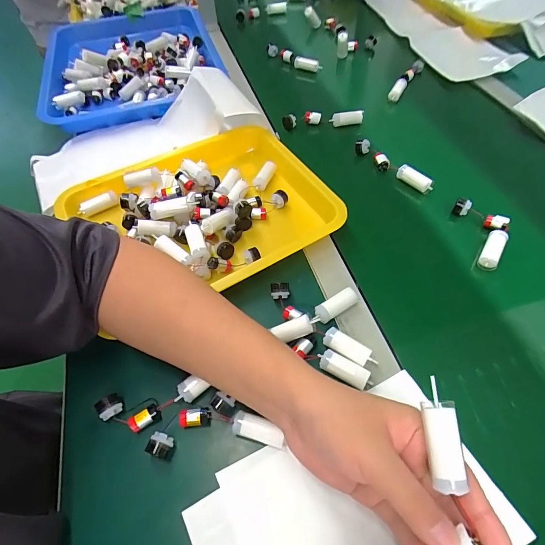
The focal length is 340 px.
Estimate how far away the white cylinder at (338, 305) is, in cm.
38.5
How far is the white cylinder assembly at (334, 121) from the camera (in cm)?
59.6
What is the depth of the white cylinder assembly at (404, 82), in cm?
67.7
